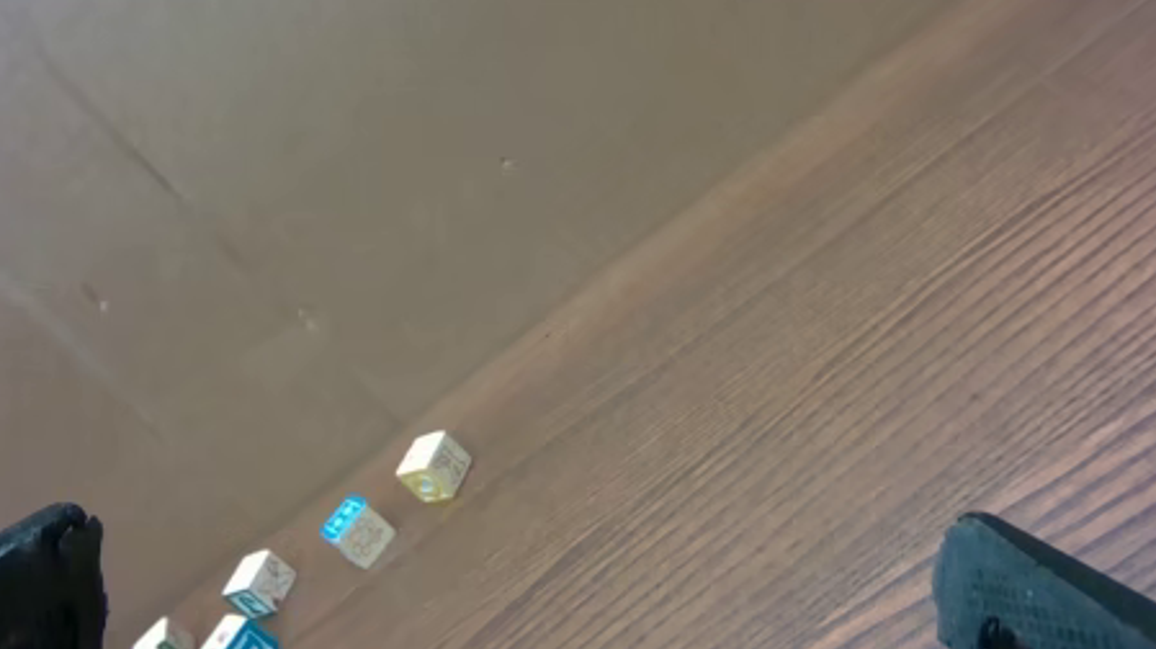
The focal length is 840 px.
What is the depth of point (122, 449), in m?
0.65
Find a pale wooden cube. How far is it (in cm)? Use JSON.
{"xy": [433, 464], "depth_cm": 51.8}
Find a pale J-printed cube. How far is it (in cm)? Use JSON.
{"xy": [359, 531], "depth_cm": 51.9}
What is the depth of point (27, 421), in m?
0.63
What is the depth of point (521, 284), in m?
0.64
